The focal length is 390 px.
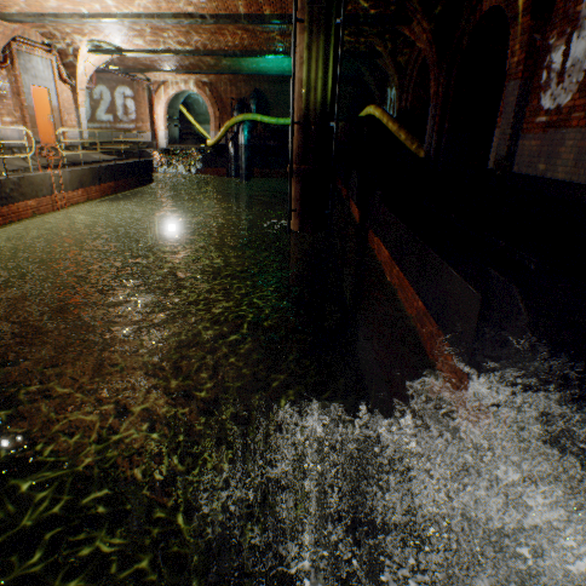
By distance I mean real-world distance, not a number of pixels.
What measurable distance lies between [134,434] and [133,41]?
14533 millimetres

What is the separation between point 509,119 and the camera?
711cm

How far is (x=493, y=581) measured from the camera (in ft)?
10.1

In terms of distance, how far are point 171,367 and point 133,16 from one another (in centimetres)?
1025

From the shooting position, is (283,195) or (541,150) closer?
(541,150)

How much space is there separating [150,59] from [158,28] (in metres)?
6.25

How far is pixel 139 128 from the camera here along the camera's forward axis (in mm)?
25819

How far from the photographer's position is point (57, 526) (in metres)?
6.92

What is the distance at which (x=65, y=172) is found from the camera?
1274cm

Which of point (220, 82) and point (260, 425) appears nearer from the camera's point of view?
point (260, 425)

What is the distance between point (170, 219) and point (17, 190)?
15478mm

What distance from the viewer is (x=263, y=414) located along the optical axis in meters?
9.61

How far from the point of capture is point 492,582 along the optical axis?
3.10 m

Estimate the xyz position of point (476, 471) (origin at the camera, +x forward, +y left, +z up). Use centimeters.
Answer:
(342, -157, -154)

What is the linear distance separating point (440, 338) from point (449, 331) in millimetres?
479

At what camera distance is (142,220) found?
19113 mm

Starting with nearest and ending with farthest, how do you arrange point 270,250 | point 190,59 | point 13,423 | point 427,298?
point 427,298
point 13,423
point 190,59
point 270,250

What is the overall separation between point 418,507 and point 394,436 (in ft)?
4.68

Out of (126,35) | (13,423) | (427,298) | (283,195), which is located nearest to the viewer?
(427,298)

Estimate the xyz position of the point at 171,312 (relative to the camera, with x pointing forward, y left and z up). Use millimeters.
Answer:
(14789, 4692, -763)

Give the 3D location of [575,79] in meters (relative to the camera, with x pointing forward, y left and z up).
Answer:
(5.65, -4.09, 3.10)

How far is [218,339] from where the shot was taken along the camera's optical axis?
13349 mm

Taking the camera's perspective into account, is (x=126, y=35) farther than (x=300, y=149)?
Yes
